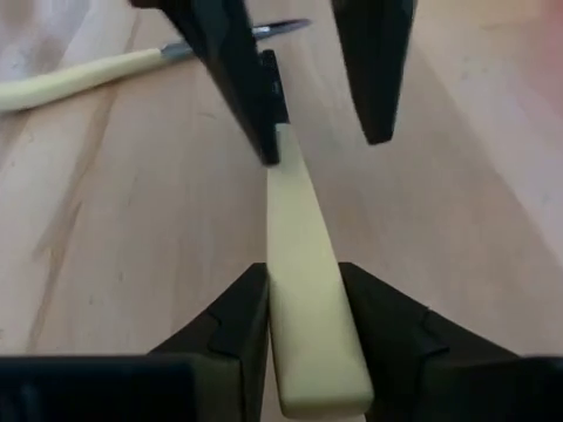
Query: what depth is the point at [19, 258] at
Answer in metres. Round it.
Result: Maybe 0.15 metres.
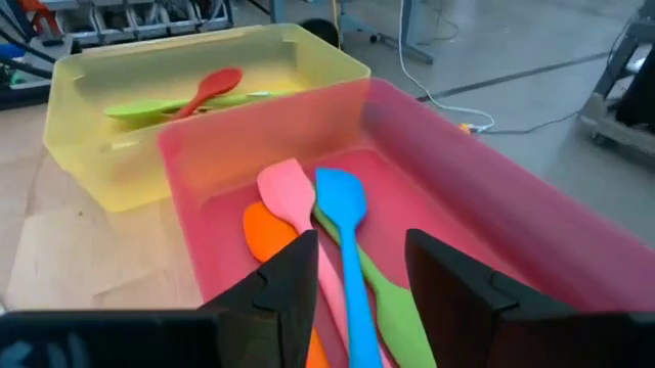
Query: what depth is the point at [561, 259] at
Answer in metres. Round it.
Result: Maybe 0.19 metres.
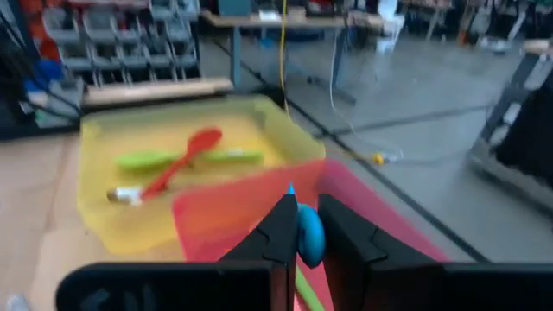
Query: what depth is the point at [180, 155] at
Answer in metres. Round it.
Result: Maybe 0.39 metres.
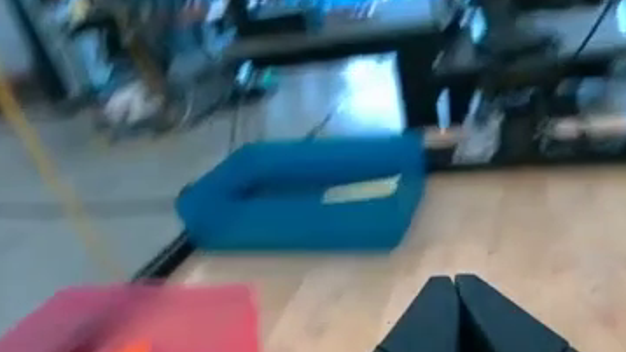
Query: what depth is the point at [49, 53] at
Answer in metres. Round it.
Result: Maybe 5.19 metres.
